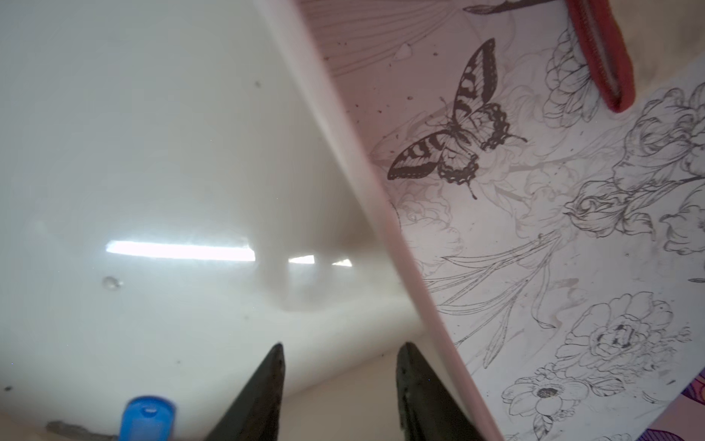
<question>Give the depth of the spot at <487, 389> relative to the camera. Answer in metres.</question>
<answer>approximately 0.264 m</answer>
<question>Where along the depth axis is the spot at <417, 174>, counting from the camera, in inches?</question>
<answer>approximately 6.7 in</answer>
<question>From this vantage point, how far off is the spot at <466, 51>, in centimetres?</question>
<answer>approximately 14.6 cm</answer>
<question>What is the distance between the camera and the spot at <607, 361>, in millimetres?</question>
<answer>approximately 270 mm</answer>
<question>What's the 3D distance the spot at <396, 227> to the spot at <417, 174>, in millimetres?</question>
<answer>approximately 37 mm</answer>
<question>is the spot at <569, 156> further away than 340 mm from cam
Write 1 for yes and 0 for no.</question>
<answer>0</answer>
